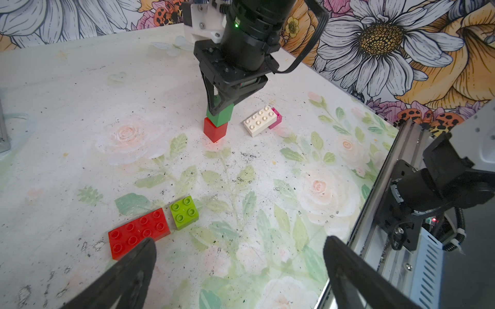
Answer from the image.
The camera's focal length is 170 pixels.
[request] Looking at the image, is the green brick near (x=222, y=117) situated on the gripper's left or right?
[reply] Left
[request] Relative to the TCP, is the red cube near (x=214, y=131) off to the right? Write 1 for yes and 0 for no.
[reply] 0
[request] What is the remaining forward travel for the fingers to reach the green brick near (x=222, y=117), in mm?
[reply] Roughly 222 millimetres
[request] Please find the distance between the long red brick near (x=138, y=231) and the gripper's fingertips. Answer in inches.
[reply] Roughly 7.1 inches
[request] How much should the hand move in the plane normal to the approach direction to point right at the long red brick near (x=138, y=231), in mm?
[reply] Left by 129 millimetres / down by 94 millimetres
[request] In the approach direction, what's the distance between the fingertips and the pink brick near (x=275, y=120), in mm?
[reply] Roughly 286 millimetres
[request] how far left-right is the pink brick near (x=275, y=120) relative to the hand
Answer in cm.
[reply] Right by 7.0 centimetres
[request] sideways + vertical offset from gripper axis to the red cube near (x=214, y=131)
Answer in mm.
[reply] Left by 50 millimetres / down by 25 millimetres
